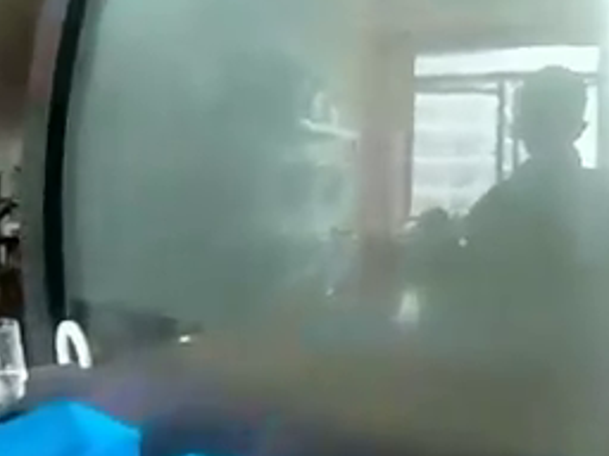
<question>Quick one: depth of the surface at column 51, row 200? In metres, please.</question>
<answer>about 0.749 m</answer>
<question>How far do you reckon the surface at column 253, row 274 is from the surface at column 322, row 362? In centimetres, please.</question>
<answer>about 11.9 cm</answer>
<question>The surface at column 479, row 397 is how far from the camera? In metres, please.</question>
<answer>about 0.402 m</answer>
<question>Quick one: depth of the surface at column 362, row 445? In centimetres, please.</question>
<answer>about 42.7 cm</answer>
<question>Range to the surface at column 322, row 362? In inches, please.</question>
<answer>about 19.5 in</answer>
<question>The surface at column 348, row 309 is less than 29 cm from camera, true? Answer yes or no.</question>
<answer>no</answer>
